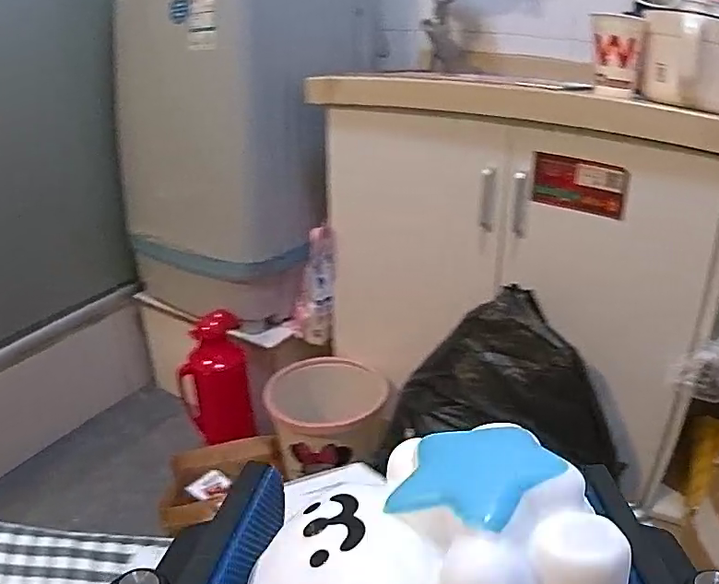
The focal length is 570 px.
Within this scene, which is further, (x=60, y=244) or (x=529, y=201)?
(x=60, y=244)

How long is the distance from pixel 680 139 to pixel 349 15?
0.75m

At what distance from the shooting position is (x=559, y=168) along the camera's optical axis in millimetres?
785

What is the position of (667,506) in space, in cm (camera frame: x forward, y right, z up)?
(89.1, 56.8, -39.6)

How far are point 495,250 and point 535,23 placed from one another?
1.904 ft

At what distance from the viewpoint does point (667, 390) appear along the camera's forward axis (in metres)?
0.79

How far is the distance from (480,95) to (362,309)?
476mm

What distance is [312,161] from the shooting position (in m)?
1.12

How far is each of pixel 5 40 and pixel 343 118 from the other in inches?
30.12

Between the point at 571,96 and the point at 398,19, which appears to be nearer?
the point at 571,96

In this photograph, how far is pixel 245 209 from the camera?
105.1cm

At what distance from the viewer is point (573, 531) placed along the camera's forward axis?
2.83 inches

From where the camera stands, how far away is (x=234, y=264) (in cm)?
110.5

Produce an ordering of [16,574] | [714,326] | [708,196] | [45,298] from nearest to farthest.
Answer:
[16,574]
[708,196]
[714,326]
[45,298]

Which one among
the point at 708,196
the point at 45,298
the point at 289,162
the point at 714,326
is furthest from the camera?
the point at 45,298

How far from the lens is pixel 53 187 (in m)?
1.15

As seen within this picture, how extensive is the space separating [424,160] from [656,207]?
377 mm

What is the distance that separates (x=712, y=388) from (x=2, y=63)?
4.727 feet

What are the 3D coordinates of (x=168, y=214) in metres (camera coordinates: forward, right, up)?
(1.179, -0.416, 0.171)

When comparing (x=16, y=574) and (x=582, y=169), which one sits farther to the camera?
(x=582, y=169)

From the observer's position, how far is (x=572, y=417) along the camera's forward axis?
768mm

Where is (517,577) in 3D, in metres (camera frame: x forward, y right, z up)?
(0.068, 0.021, -0.039)

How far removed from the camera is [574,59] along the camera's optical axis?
107.6 cm
